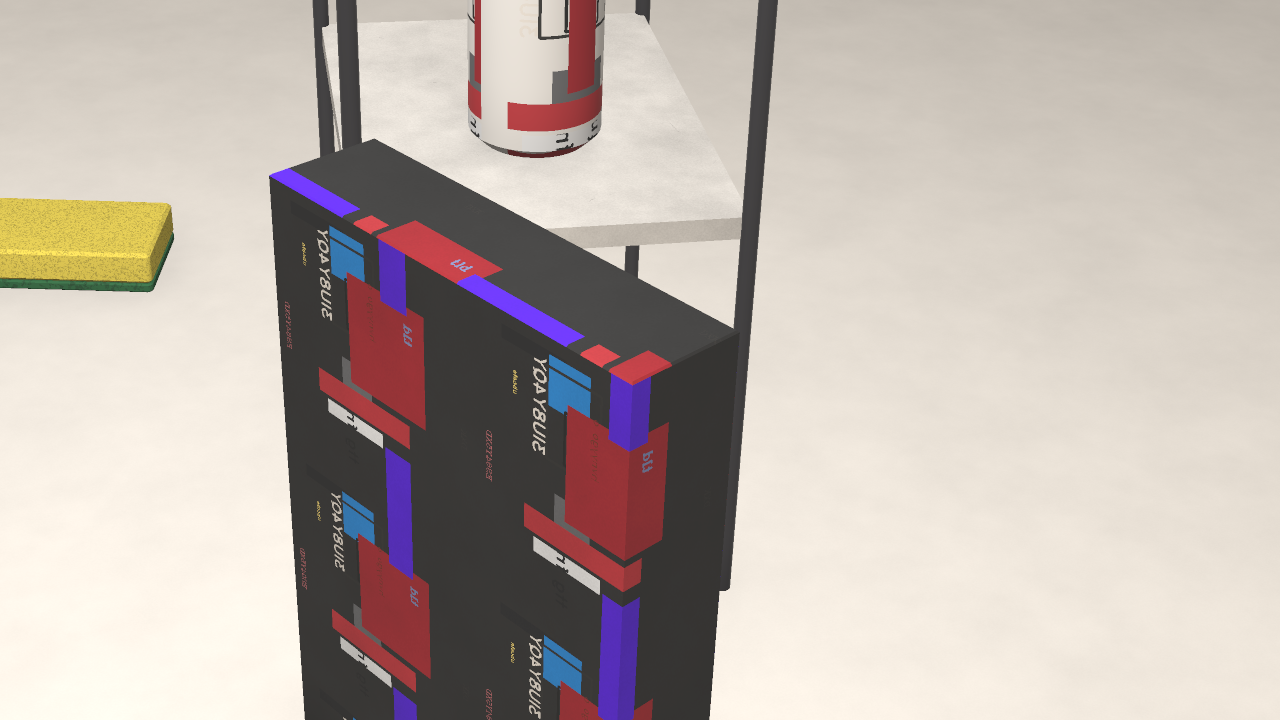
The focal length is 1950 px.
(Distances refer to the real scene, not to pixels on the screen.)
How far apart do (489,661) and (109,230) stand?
581 millimetres

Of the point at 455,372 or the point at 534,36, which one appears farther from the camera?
the point at 534,36

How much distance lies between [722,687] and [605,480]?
0.966 ft

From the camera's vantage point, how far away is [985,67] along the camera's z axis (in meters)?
1.57

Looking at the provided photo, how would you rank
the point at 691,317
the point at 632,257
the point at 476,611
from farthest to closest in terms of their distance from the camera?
the point at 632,257 > the point at 476,611 > the point at 691,317

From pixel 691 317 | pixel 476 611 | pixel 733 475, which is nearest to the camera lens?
pixel 691 317

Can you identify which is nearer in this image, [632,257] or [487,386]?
[487,386]

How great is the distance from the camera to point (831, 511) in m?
1.04

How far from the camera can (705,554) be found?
69.1 centimetres

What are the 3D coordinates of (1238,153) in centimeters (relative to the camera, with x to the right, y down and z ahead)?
(44.4, -15.3, 144.6)

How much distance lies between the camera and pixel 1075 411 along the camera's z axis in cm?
113.3

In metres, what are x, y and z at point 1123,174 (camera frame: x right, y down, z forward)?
(0.349, -0.134, 1.407)

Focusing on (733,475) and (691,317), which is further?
(733,475)

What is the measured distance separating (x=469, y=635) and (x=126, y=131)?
770mm

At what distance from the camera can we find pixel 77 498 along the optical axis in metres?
1.02

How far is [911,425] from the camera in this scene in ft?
3.65

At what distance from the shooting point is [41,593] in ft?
3.13

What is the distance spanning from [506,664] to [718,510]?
0.365 ft

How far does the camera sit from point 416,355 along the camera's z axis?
0.70 m

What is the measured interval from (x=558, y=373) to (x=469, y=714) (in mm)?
187

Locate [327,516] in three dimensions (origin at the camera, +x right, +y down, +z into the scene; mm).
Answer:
(-128, 64, 796)

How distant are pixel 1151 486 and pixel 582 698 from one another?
0.48 m

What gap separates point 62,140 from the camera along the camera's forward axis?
1.38m
